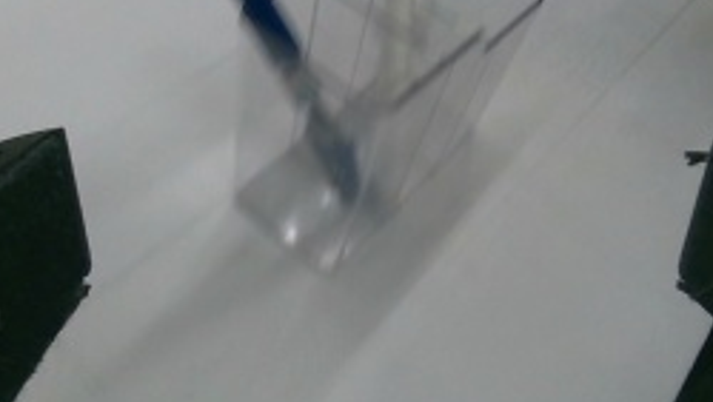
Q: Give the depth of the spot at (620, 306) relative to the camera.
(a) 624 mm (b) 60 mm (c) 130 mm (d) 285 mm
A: (d) 285 mm
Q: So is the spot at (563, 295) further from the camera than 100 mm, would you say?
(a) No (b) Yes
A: (b) Yes
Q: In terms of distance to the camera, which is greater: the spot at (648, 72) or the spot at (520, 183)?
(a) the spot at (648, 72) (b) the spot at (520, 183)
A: (a) the spot at (648, 72)
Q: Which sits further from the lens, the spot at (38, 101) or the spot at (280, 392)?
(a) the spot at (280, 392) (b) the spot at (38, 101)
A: (b) the spot at (38, 101)
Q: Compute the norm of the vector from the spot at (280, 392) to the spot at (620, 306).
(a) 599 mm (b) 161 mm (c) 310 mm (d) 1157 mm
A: (b) 161 mm
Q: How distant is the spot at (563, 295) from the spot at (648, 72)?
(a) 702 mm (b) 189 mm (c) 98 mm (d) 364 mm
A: (b) 189 mm
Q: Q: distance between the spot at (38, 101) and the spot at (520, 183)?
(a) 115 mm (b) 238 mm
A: (b) 238 mm
